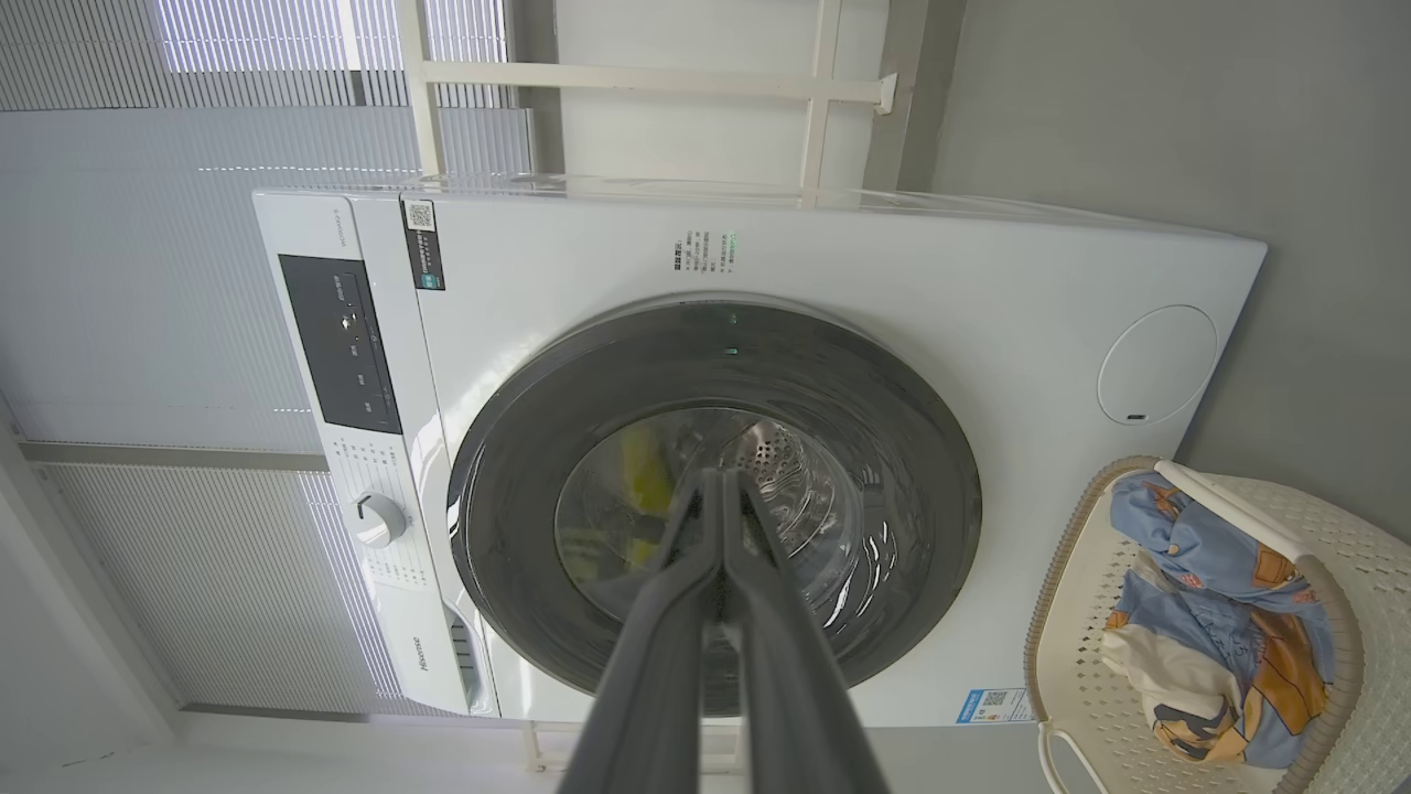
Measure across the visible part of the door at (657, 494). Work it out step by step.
Actual span ≈ 42.8 cm
Edges: (447, 500), (979, 487)
Span in the image = sqrt((979 - 447)^2 + (500 - 487)^2) = 532 px
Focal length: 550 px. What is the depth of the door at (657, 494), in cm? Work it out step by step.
Depth = focal length * actual span / span in the image = 550 * 42.8 / 532 = 44.2 cm
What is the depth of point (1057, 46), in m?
0.683
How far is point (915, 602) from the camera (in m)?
0.504
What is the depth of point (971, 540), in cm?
46.8
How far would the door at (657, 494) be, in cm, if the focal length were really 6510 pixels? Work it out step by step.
Depth = focal length * actual span / span in the image = 6510 * 42.8 / 532 = 523.7 cm
